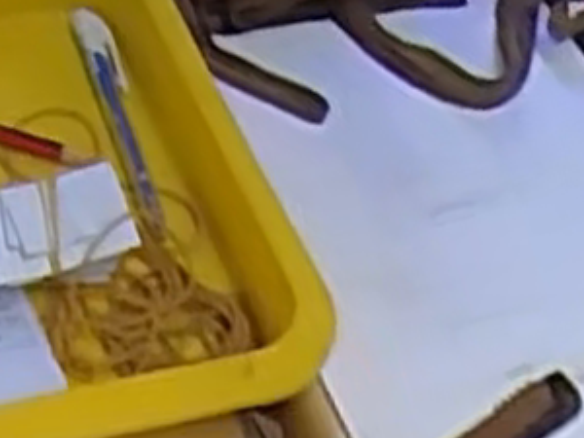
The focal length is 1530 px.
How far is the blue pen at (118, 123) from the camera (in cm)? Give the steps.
Edge pixels: (84, 8), (160, 238)
Physical size across the line of sight ≈ 9.9 cm
Size in the image = √((160 - 84)² + (238 - 8)²) = 242 px
Distance from the camera = focal length × physical size / size in the image = 1530 × 9.9 / 242 = 62.6 cm
